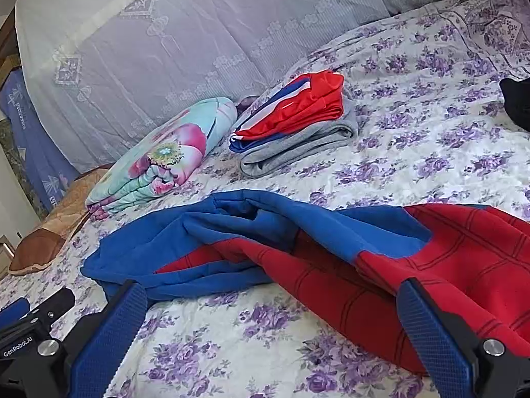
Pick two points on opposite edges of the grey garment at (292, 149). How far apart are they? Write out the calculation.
Physical span ≈ 23.2 cm
Endpoints: (244, 174), (355, 117)
Span in pixels = √((355 − 244)² + (174 − 117)²) = 125 px
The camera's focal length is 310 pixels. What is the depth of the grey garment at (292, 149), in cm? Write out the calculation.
Depth = focal length × physical span / span in pixels = 310 × 23.2 / 125 = 57.5 cm
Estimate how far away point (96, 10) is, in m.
0.912
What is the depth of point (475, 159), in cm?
30.8
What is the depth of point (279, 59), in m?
0.907
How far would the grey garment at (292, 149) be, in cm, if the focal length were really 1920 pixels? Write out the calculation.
Depth = focal length × physical span / span in pixels = 1920 × 23.2 / 125 = 356.4 cm
